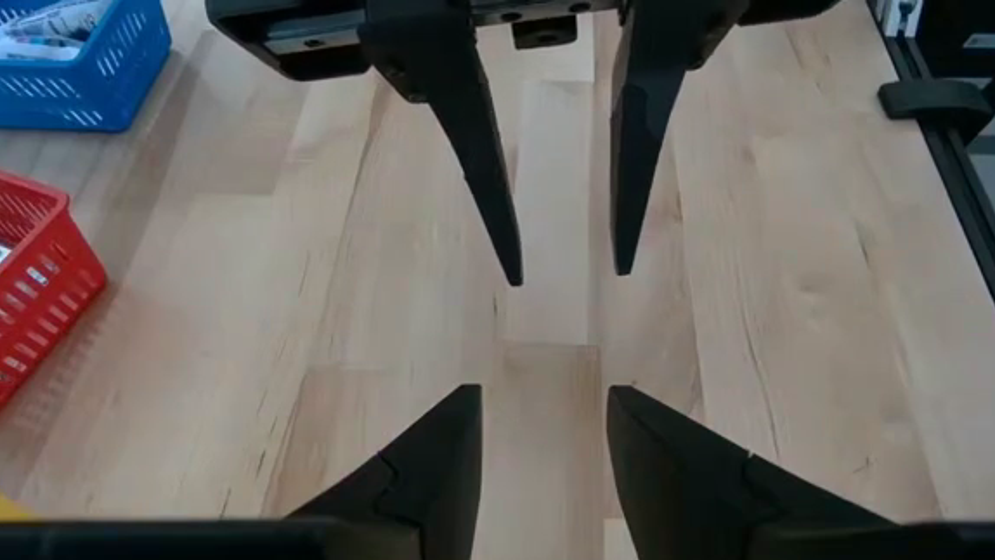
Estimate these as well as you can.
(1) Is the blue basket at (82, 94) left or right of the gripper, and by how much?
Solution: 24.7 cm left
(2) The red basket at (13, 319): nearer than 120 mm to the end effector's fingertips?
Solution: no
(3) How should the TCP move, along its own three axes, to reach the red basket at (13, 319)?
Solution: 22.4 cm left, 2.9 cm down, 13.2 cm forward
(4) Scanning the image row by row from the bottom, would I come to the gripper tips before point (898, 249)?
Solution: yes
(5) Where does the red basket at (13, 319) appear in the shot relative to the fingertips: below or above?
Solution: above
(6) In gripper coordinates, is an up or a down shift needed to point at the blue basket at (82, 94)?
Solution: up
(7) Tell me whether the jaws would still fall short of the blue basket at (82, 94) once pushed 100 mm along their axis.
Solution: yes
